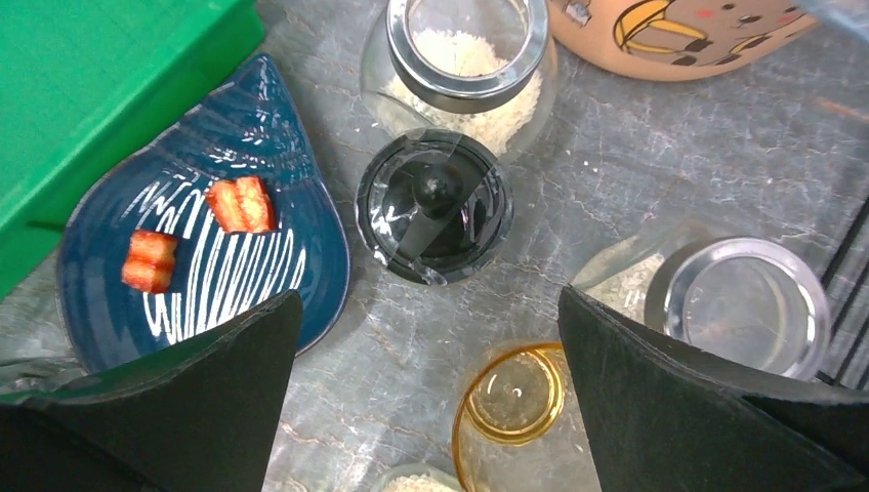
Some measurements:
[request] Can you tell me whether the black lid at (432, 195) or the silver-lidded jar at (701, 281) is closer to the gripper's fingertips?
[reply] black lid
[request] The black lid is fixed. To meet it, should the green tray at (113, 62) go farther from the camera or closer to the camera? Reply with one of those two words.
[reply] closer
[request] Judging by the photo, are the gripper fingertips left of the green tray at (113, 62) or right of it?
[reply] right
[request] Relative to the photo, should the green tray at (113, 62) be pushed down or up so it arrives at the silver-lidded jar?
[reply] down
